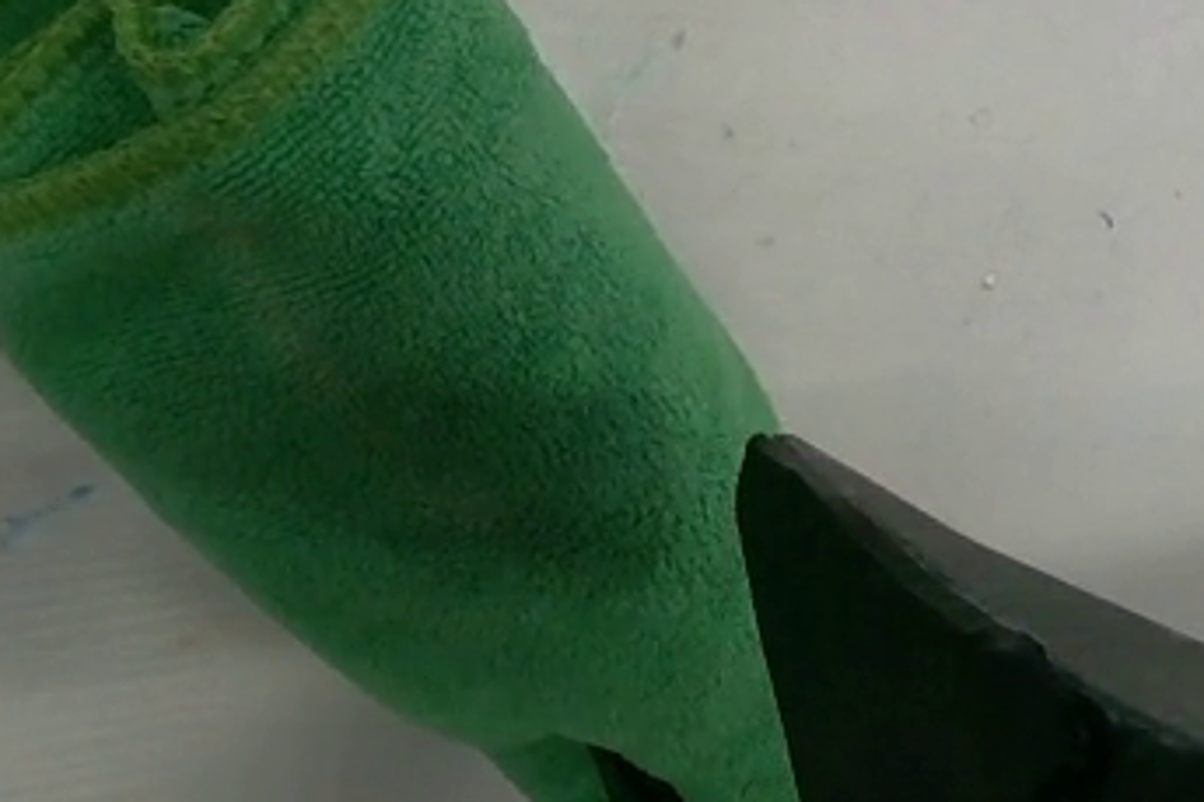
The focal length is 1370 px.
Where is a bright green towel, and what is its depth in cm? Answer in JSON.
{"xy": [323, 323], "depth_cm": 15.8}
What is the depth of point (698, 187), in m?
0.233
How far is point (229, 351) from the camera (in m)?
0.160
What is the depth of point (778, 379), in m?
0.256
